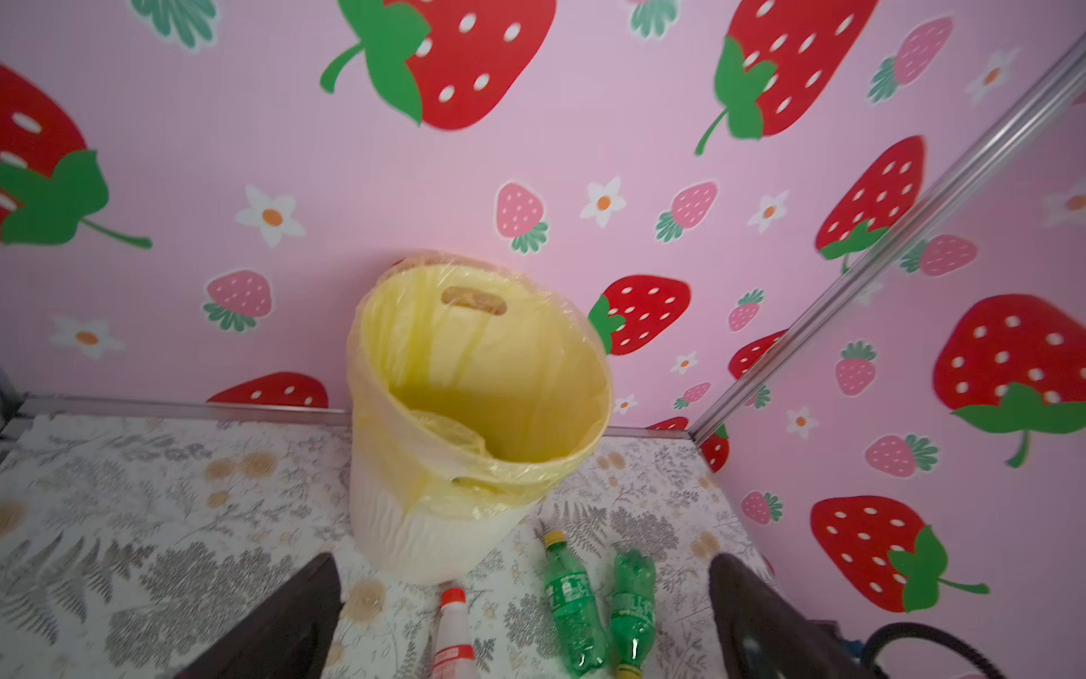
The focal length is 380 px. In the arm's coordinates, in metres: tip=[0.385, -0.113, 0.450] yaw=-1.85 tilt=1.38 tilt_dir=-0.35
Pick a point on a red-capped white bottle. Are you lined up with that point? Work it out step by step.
Red-capped white bottle: pixel (454, 658)
Going straight down, the gripper lands: below the picture
Gap right in the picture ≈ 0.075 m
Gap up in the picture ≈ 0.091 m
Picture right, in the arm's axes = (cos(yaw), sin(yaw)) = (cos(-1.85), sin(-1.85)) = (-0.276, -0.961)
Picture up, in the arm's axes = (-sin(yaw), cos(yaw)) = (0.961, -0.276)
Move = gap right · picture right + gap up · picture up = 0.075 · (-0.276, -0.961) + 0.091 · (0.961, -0.276) = (0.067, -0.097) m
New position = tip + move = (0.385, -0.113) + (0.067, -0.097) = (0.452, -0.210) m
Distance to move = √(0.067² + (-0.097)²) = 0.118 m
Lined up (within 0.02 m)? 0.118 ≥ 0.02, so no
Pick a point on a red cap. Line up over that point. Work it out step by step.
Red cap: pixel (454, 595)
Going straight down, the gripper lands: below the picture
Gap right in the picture ≈ 0.070 m
Gap up in the picture ≈ 0.155 m
Picture right, in the arm's axes = (cos(yaw), sin(yaw)) = (cos(-1.85), sin(-1.85)) = (-0.276, -0.961)
Picture up, in the arm's axes = (-sin(yaw), cos(yaw)) = (0.961, -0.276)
Move = gap right · picture right + gap up · picture up = 0.070 · (-0.276, -0.961) + 0.155 · (0.961, -0.276) = (0.130, -0.110) m
New position = tip + move = (0.385, -0.113) + (0.130, -0.110) = (0.515, -0.223) m
Distance to move = √(0.130² + (-0.110)²) = 0.170 m
Lined up already (within 0.02 m)? 0.170 ≥ 0.02, so no
